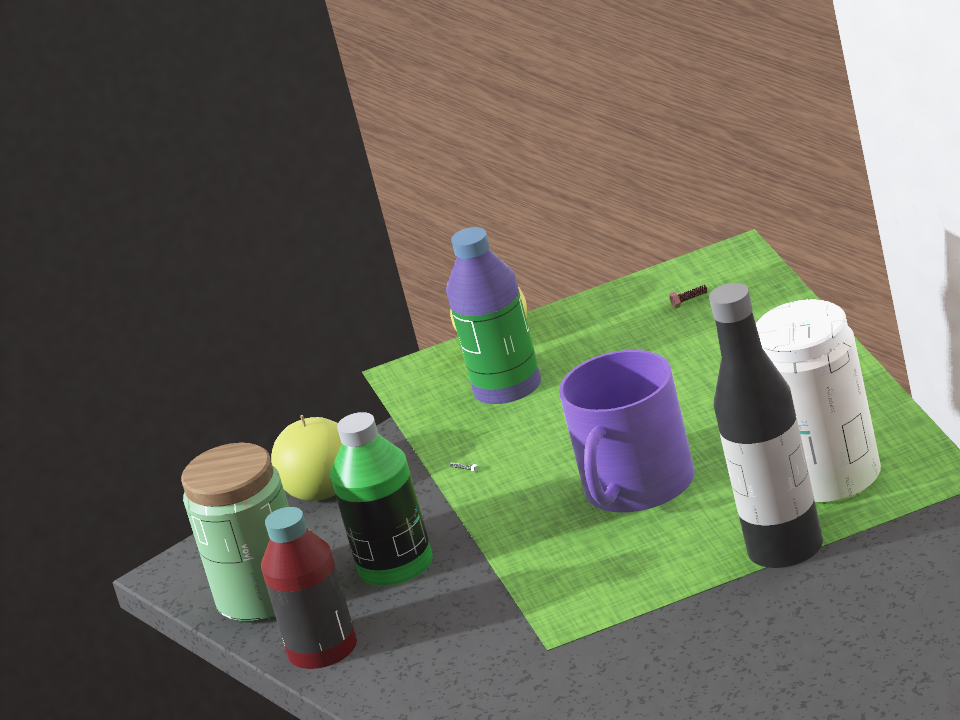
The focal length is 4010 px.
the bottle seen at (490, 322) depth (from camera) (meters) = 3.4
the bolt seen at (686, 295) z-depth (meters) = 3.5
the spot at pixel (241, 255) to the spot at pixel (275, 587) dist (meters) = 0.7
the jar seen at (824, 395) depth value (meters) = 3.1
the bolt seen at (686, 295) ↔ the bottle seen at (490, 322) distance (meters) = 0.2
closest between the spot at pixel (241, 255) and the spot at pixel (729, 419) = spot at pixel (729, 419)
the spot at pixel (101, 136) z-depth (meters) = 3.6
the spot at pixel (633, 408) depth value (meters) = 3.2
